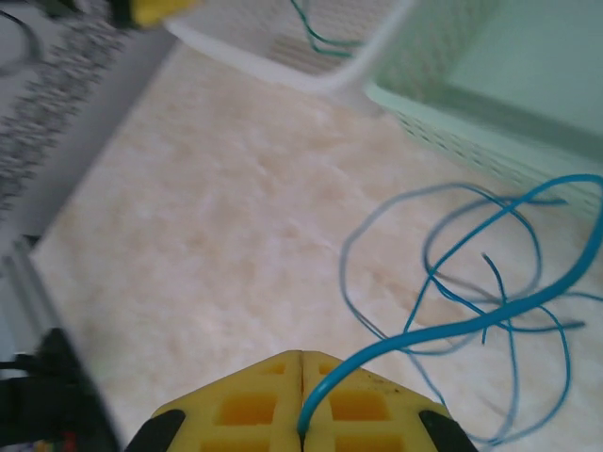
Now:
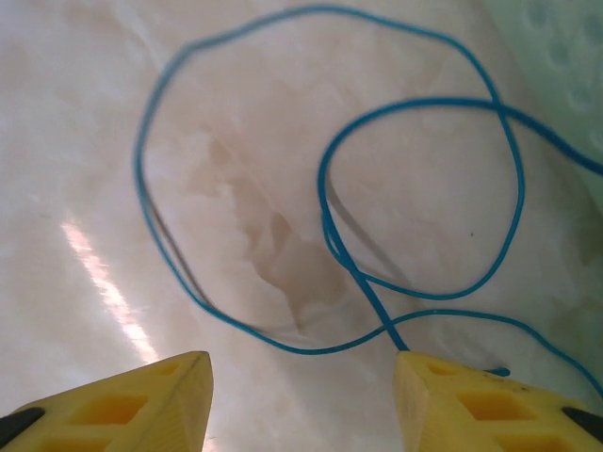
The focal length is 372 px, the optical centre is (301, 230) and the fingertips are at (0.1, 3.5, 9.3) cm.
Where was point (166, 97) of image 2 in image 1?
[346, 264]
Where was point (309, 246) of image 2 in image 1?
[435, 300]
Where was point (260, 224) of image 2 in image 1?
[408, 300]
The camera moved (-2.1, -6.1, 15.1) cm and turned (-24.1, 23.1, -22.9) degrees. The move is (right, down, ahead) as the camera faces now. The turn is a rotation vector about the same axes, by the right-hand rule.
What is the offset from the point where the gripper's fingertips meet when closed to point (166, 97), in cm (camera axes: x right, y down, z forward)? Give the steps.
Match in image 1: (346, 264)
Lens distortion: small
Corrected for the turn = (346, 264) rotated by (24.1, -23.1, 22.9) degrees = (209, 87)
Parallax in x = 209 - 166 = 43 px
Pixels from centre = 209 - 301 = -92 px
Depth = (focal length · move right - pixels from centre · move ahead) / parallax = (372 · (-2.1) - (-92) · 15.1) / 43 = (-781.2 - (-1389.2)) / 43 = 608 / 43 = 14.1 cm
Right of the camera = (x - centre x) · depth / focal length = (166 - 301) · 14.1 / 372 = -5.1 cm
Down from the camera = (y - centre y) · depth / focal length = (97 - 230) · 14.1 / 372 = -5.0 cm
From the fingertips = (right, down, depth) - fingertips = (-5.1, -5.0, 14.1) - (0.1, 3.5, 9.3) = (-5.2, -8.5, 4.8) cm
If I closed now, would that point be between the fingertips? no
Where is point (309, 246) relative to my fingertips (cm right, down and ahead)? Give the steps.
Match in image 1: (435, 300)
Lens distortion: small
Corrected for the turn = (435, 300) rotated by (24.1, -23.1, 22.9) degrees = (276, 159)
Parallax in y = 159 - 246 = -87 px
Pixels from centre = 159 - 230 = -71 px
Depth = (focal length · move down - pixels from centre · move ahead) / parallax = (372 · (-6.1) - (-71) · 15.1) / (-87) = (-2269.2 - (-1072.1)) / (-87) = -1197.1 / (-87) = 13.8 cm
Right of the camera = (x - centre x) · depth / focal length = (309 - 301) · 13.8 / 372 = 0.3 cm
Down from the camera = (y - centre y) · depth / focal length = (246 - 230) · 13.8 / 372 = 0.6 cm
From the fingertips = (right, down, depth) - fingertips = (0.3, 0.6, 13.8) - (0.1, 3.5, 9.3) = (0.2, -2.9, 4.5) cm
If I closed now, would that point be between the fingertips? no
